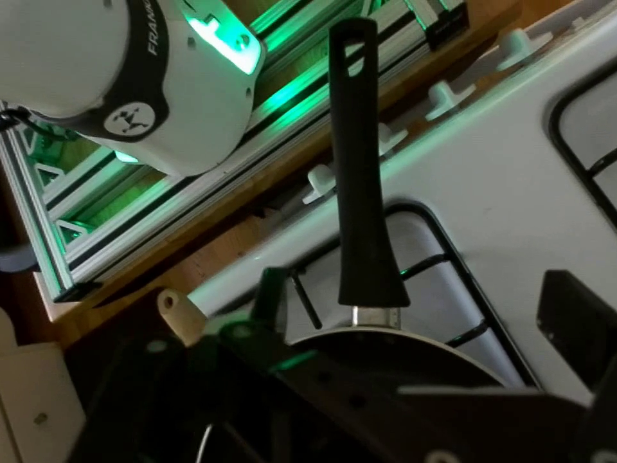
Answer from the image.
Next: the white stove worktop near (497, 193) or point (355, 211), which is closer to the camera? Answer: point (355, 211)
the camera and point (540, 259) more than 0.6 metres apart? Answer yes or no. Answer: no
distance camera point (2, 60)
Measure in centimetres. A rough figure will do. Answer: 27 centimetres
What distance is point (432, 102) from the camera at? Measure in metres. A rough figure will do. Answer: 0.43 metres
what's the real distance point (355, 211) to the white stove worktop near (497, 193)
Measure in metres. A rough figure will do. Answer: 0.12 metres
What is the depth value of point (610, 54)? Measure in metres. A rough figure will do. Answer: 0.33 metres
